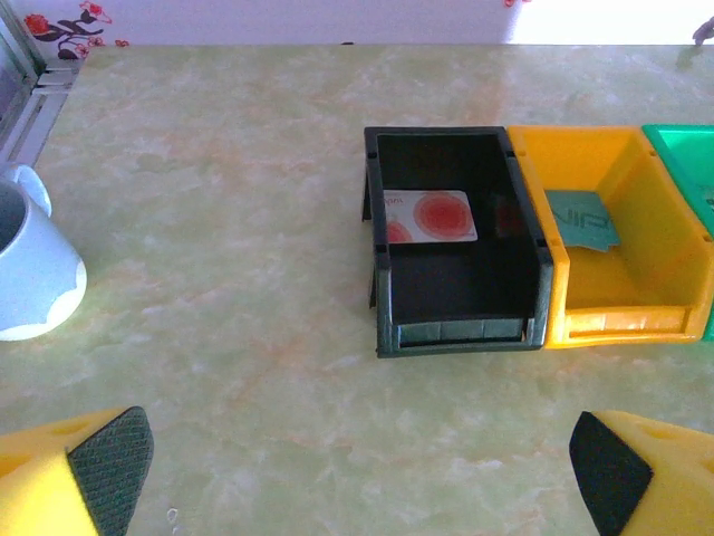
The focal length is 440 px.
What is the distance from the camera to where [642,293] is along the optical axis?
36.5 cm

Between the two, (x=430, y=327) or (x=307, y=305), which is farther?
(x=307, y=305)

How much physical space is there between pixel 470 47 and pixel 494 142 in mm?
283

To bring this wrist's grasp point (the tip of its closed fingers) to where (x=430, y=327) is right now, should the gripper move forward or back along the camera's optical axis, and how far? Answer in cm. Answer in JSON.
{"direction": "forward", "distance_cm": 20.9}

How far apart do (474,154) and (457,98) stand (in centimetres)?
17.0

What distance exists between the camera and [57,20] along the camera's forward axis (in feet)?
1.72

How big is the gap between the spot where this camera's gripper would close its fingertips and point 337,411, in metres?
0.23

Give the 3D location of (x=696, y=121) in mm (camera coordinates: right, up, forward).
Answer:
(397, 171, 507)

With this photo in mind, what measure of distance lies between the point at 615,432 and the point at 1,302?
0.35 meters

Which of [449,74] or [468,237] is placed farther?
[449,74]

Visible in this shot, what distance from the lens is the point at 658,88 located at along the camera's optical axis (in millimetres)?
540

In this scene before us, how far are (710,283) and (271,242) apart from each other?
1.109 feet

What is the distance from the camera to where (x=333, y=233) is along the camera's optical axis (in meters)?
0.40

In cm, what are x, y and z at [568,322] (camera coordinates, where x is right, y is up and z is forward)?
(14.9, -3.8, 30.8)

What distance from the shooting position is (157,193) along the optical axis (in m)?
0.42

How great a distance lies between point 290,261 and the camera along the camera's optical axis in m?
0.38

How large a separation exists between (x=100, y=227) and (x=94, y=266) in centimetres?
4.3

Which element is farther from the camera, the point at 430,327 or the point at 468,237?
the point at 468,237

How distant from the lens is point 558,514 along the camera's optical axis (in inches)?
11.10

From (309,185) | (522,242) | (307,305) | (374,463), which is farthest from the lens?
(309,185)

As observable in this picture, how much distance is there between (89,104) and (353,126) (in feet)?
0.97

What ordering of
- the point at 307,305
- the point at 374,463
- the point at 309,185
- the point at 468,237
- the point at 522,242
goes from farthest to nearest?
the point at 309,185 > the point at 468,237 > the point at 307,305 > the point at 522,242 > the point at 374,463

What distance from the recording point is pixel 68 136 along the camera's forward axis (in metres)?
0.46

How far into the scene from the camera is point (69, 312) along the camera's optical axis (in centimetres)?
33.9

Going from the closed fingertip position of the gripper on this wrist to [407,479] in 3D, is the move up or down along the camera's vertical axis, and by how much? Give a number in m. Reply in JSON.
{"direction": "down", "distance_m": 0.111}

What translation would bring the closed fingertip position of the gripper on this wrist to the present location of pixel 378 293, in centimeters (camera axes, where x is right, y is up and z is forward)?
(1.3, 1.3, 19.8)

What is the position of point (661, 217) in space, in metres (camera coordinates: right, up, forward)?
(0.243, 0.040, 0.347)
